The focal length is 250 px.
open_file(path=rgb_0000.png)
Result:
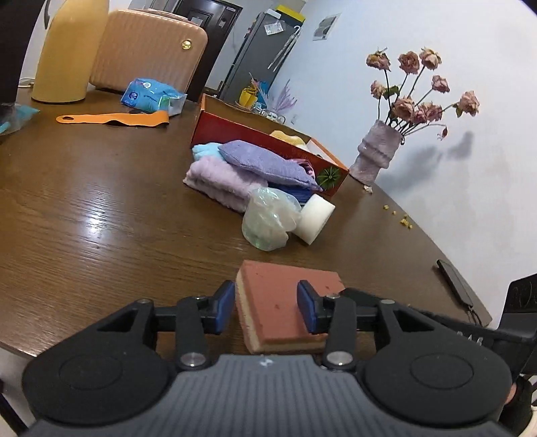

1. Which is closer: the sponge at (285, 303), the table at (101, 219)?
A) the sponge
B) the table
A
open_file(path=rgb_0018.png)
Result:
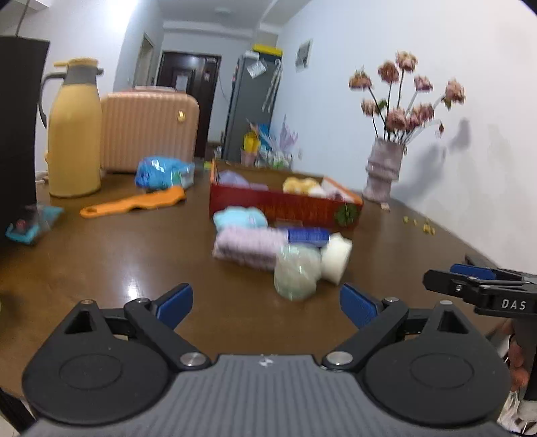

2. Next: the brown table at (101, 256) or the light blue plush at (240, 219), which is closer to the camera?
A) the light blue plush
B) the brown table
B
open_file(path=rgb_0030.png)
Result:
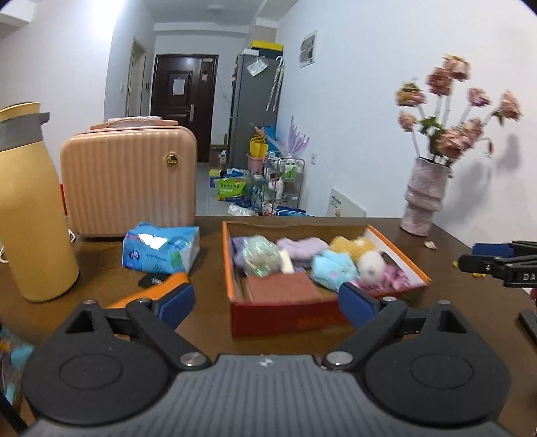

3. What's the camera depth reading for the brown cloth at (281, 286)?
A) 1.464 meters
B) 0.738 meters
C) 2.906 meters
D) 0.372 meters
D
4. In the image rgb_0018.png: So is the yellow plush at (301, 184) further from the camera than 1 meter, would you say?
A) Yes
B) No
B
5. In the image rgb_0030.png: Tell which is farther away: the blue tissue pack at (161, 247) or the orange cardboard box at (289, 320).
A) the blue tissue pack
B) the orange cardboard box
A
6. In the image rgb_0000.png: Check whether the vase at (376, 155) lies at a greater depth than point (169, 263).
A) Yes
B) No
A
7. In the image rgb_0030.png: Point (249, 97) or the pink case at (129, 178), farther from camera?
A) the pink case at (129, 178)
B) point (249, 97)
B
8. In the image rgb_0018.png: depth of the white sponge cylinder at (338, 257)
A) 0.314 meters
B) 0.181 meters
A
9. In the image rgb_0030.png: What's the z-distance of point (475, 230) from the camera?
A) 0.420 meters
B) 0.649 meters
B
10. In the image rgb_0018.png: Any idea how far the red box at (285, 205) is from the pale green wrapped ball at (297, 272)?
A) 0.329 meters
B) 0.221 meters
B
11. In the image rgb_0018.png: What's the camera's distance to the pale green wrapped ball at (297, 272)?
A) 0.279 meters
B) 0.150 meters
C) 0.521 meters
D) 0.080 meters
A
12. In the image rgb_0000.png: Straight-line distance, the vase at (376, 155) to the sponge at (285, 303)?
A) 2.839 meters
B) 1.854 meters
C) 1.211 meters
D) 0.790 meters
D
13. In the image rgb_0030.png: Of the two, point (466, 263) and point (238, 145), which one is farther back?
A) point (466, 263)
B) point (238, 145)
B
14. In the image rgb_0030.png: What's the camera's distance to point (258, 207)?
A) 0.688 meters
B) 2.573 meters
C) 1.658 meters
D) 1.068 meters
B
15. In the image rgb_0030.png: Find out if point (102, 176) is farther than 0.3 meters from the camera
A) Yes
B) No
A
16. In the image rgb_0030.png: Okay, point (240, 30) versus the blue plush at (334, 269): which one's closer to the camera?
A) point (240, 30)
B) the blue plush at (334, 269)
B
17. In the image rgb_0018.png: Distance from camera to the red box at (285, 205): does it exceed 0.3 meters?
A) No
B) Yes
B
